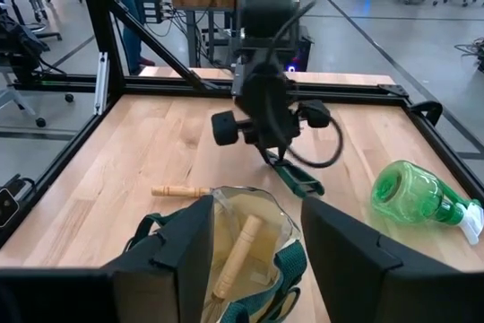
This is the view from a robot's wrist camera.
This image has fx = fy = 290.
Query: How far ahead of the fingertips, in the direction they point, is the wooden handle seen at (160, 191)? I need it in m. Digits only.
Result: 0.318
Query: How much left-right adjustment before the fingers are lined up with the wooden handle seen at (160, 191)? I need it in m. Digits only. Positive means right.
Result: -0.129
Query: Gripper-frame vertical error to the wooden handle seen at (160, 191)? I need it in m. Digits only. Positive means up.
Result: -0.150
